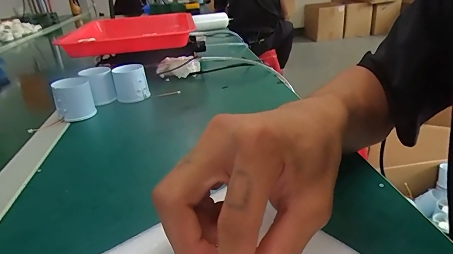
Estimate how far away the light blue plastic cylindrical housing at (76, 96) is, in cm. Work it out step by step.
Endpoints: (68, 77), (80, 120)
Physical span ≈ 6.7 cm
Apparent span = √((80 - 68)² + (120 - 77)²) = 45 px
Focal length ≈ 320 px
Distance from the camera = focal length × physical span / apparent span = 320 × 6.7 / 45 = 47.6 cm
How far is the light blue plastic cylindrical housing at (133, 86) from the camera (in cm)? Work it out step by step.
Endpoints: (126, 64), (135, 102)
Physical span ≈ 6.6 cm
Apparent span = √((135 - 126)² + (102 - 64)²) = 39 px
Distance from the camera = focal length × physical span / apparent span = 320 × 6.6 / 39 = 54.2 cm
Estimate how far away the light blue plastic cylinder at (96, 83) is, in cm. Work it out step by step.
Endpoints: (93, 67), (102, 105)
Physical span ≈ 6.6 cm
Apparent span = √((102 - 93)² + (105 - 67)²) = 39 px
Distance from the camera = focal length × physical span / apparent span = 320 × 6.6 / 39 = 54.2 cm
